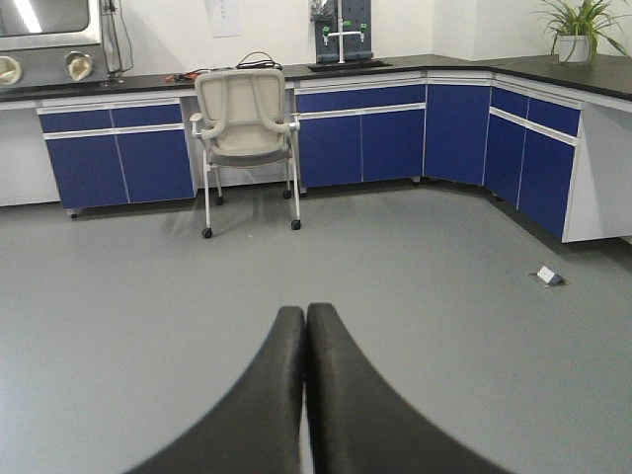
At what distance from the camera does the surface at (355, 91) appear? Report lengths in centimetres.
280 cm
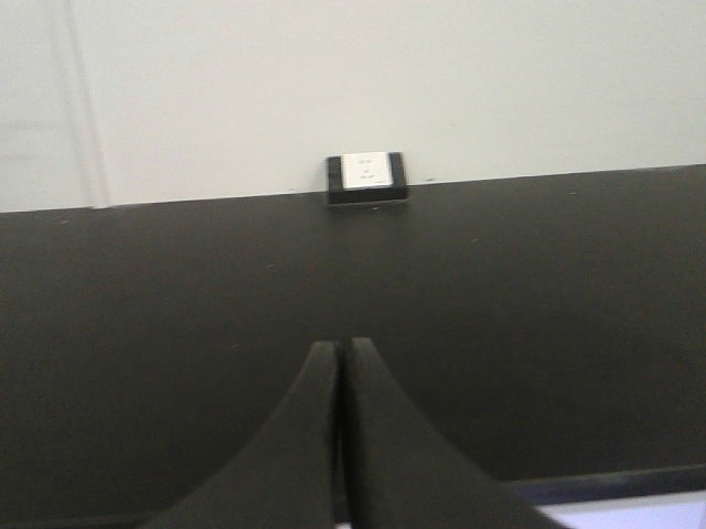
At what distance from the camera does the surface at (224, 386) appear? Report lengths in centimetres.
49 cm
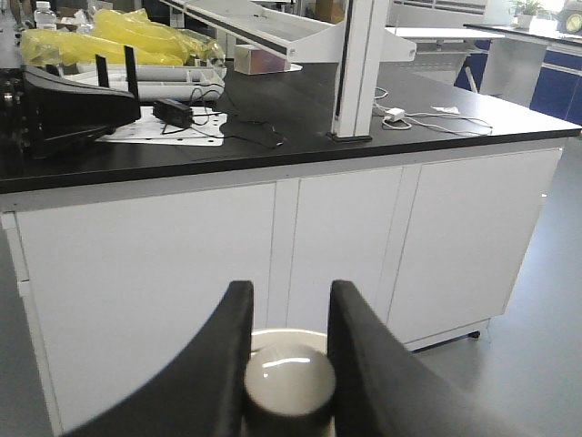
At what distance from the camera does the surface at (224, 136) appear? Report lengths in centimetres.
105 cm
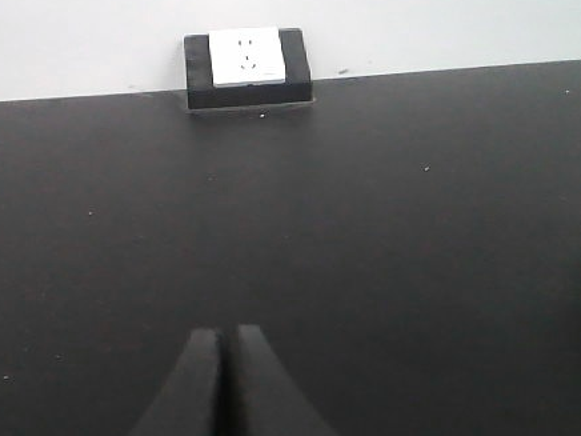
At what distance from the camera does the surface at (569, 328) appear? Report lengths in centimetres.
38 cm
